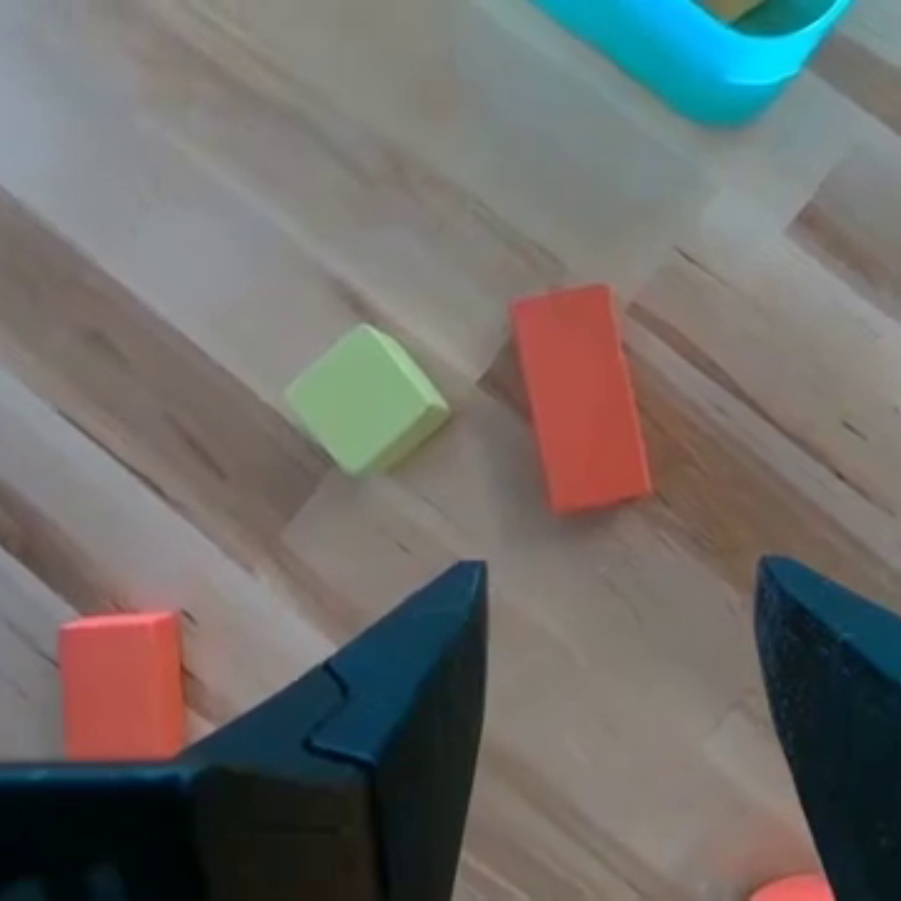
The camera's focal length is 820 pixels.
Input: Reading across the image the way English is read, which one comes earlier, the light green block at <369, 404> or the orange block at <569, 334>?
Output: the light green block
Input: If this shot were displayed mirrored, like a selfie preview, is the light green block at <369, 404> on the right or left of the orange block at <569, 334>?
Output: right
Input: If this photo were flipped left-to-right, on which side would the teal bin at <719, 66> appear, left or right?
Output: left
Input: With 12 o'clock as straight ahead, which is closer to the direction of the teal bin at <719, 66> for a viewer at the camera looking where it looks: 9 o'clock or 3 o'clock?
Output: 3 o'clock
